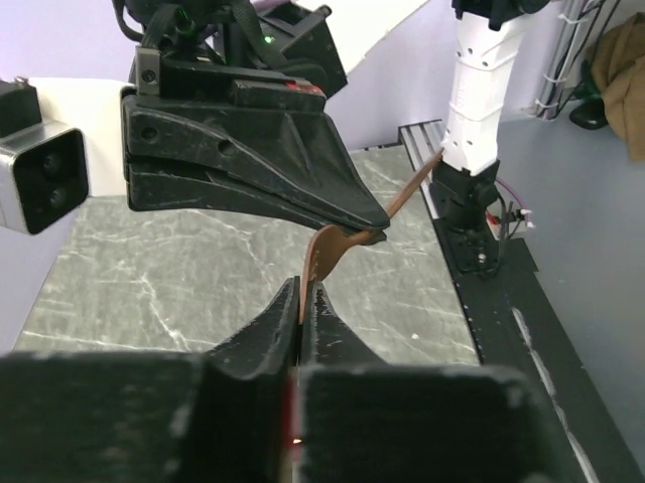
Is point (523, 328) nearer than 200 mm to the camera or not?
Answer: no
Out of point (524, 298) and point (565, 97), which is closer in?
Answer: point (524, 298)
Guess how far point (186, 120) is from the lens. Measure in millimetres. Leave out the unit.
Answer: 173
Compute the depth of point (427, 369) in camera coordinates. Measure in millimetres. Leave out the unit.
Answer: 34
